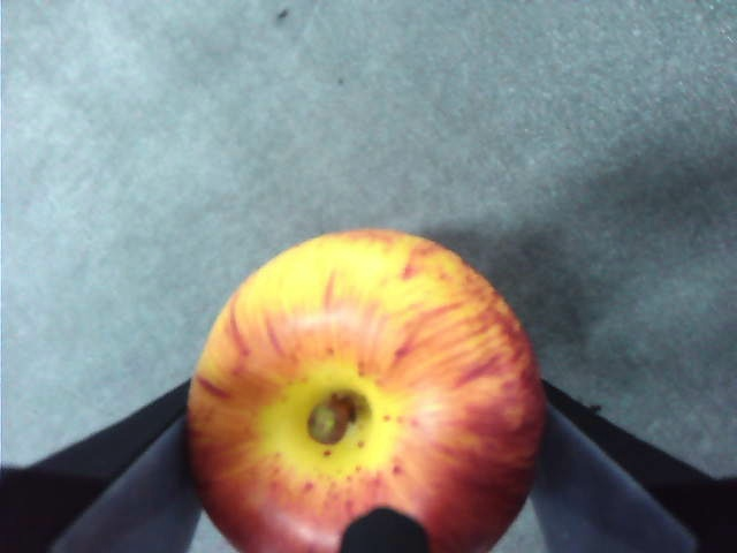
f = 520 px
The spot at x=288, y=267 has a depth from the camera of 9.0 cm.
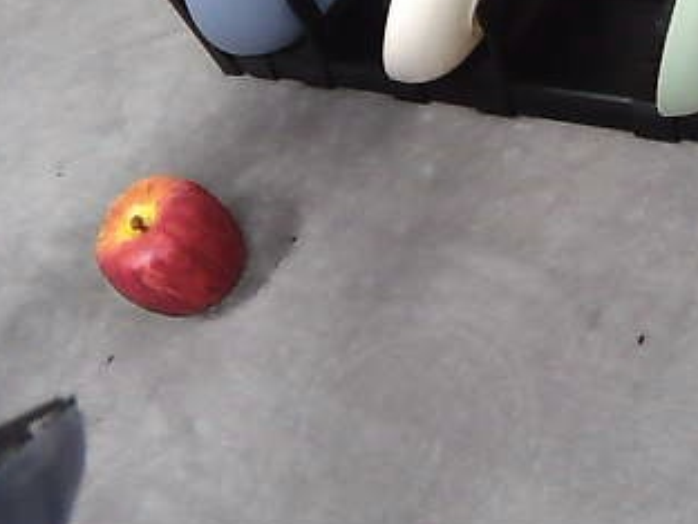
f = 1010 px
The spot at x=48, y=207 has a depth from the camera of 69.0 cm.
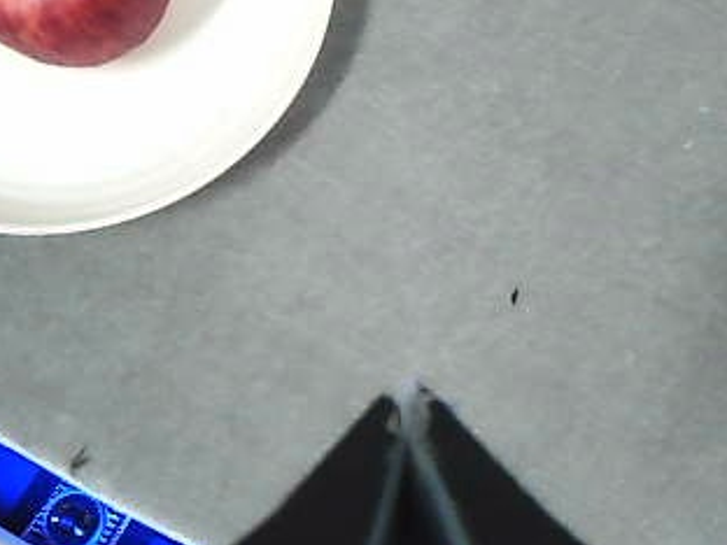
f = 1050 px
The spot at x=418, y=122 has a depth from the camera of 38.7 cm.
